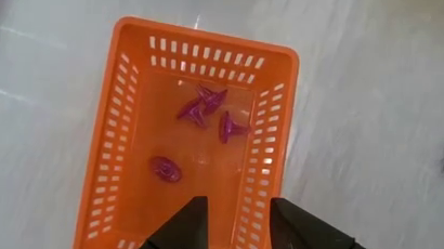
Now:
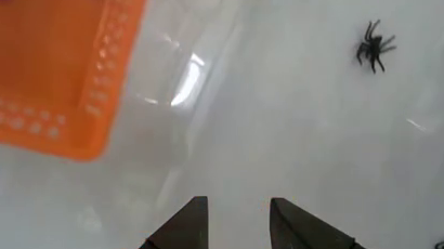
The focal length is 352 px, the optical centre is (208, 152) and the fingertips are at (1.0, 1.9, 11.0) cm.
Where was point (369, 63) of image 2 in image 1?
out of view
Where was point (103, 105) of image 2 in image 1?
out of view
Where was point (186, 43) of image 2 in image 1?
[306, 184]
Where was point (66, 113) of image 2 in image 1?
out of view
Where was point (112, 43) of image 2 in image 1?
[255, 192]
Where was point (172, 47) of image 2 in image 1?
[295, 196]
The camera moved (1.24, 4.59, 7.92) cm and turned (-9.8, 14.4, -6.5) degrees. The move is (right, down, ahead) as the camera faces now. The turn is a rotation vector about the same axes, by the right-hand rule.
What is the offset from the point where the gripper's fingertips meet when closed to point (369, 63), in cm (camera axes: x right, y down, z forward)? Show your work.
In image 1: out of view, so can't triangulate
Depth: about 24.3 cm
Right of the camera = (x - centre x) * depth / focal length = (369 - 208) * 24.3 / 352 = 11.1 cm
Down from the camera = (y - centre y) * depth / focal length = (63 - 152) * 24.3 / 352 = -6.1 cm
Offset = (right, down, depth) - fingertips = (11.1, -6.1, 24.3) - (1.0, 1.9, 11.0) = (10.1, -8.0, 13.3) cm
Would the fingertips close on that exact spot? no
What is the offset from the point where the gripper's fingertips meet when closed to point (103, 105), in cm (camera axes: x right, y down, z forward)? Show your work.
In image 1: out of view, so can't triangulate
Depth: about 14.1 cm
Right of the camera = (x - centre x) * depth / focal length = (103 - 208) * 14.1 / 352 = -4.2 cm
Down from the camera = (y - centre y) * depth / focal length = (105 - 152) * 14.1 / 352 = -1.9 cm
Offset = (right, down, depth) - fingertips = (-4.2, -1.9, 14.1) - (1.0, 1.9, 11.0) = (-5.2, -3.8, 3.1) cm
Would the fingertips close on that exact spot? no
